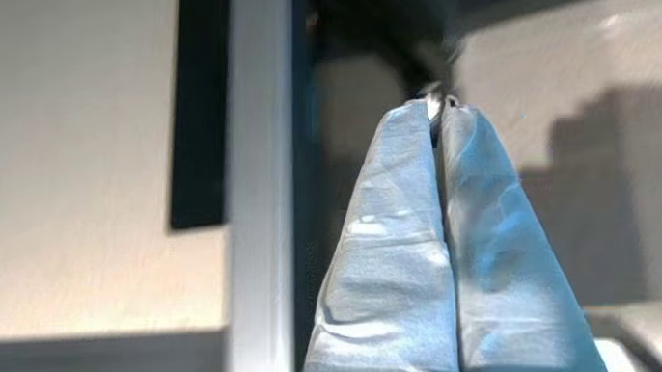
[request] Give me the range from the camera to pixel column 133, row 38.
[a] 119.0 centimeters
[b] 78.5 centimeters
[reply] b
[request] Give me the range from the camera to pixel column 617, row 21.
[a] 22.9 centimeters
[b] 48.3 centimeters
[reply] b
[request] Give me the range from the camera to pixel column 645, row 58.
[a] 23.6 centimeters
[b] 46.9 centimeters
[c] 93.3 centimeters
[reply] b
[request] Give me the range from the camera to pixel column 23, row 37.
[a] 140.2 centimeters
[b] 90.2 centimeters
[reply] b
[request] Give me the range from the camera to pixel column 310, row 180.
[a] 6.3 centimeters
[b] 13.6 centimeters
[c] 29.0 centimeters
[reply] c
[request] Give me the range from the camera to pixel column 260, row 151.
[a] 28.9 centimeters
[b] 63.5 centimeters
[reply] a
